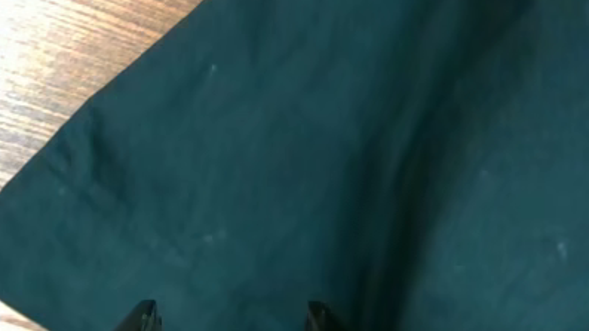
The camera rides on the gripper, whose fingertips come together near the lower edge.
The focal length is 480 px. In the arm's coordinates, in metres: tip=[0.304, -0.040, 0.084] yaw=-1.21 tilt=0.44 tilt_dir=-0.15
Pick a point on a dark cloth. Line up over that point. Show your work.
Dark cloth: at (399, 143)
Spot straight below the gripper: (179, 221)
Offset right in the image ≈ 0.094 m
Offset up in the image ≈ 0.030 m
Image right, in the arm's axes = (cos(yaw), sin(yaw)) = (cos(-1.21), sin(-1.21)) = (0.353, -0.936)
Image up, in the arm's axes = (-sin(yaw), cos(yaw)) = (0.936, 0.353)
Move = offset right × image right + offset up × image up = 0.094 × (0.353, -0.936) + 0.030 × (0.936, 0.353) = (0.061, -0.077) m
Target = tip + move = (0.304, -0.040) + (0.061, -0.077) = (0.365, -0.117) m
Distance to move = √(0.061² + (-0.077)²) = 0.098 m
Lined up already (within 0.02 m)? 0.098 ≥ 0.02, so no
